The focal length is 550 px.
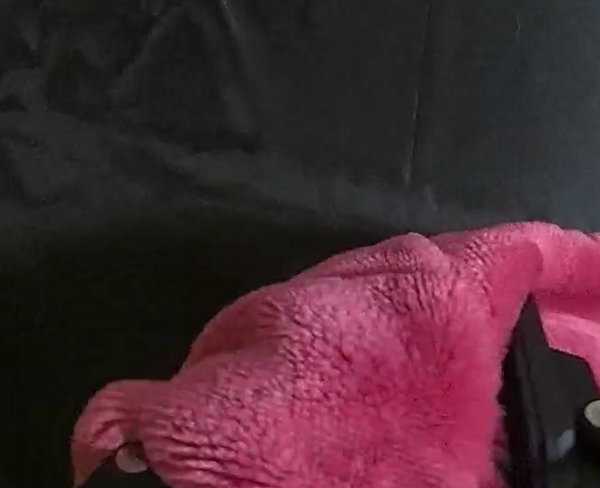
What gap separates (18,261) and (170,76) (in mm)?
108

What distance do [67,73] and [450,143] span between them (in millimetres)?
184

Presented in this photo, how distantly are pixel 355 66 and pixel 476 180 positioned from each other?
7.6 centimetres

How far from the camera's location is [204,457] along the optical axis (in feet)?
0.251

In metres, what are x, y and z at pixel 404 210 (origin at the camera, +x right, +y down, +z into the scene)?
(0.044, -0.014, 0.233)

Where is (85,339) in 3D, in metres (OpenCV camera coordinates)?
(-0.093, 0.042, 0.223)

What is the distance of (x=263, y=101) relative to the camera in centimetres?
24.0

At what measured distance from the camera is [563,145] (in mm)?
240

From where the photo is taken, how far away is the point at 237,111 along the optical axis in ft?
0.783

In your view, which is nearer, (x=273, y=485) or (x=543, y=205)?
(x=273, y=485)

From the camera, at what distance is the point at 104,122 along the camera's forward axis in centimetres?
23.8

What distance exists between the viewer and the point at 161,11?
0.247 m

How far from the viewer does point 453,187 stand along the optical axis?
0.235 metres

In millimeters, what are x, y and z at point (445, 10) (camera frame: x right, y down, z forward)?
(69, -115, 249)

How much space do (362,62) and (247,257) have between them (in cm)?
10.2

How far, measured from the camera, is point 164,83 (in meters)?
0.241

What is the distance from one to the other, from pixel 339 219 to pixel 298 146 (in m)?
0.036

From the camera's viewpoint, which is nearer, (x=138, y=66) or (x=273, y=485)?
(x=273, y=485)

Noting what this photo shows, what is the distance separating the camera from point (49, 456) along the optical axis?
0.214 meters

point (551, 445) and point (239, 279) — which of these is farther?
point (239, 279)

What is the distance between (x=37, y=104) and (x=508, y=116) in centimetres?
22.6
